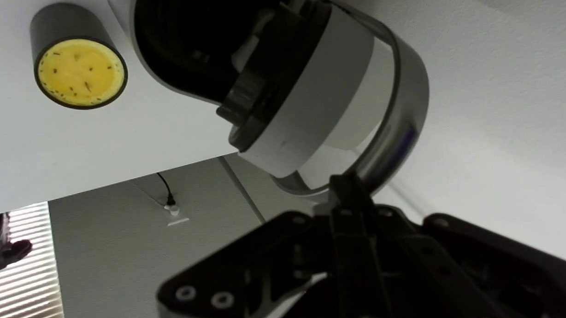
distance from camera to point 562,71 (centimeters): 52.0
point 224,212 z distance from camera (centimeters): 117.1
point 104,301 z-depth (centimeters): 91.6
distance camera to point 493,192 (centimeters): 67.1
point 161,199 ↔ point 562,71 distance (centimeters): 107.4
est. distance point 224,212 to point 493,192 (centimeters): 80.7
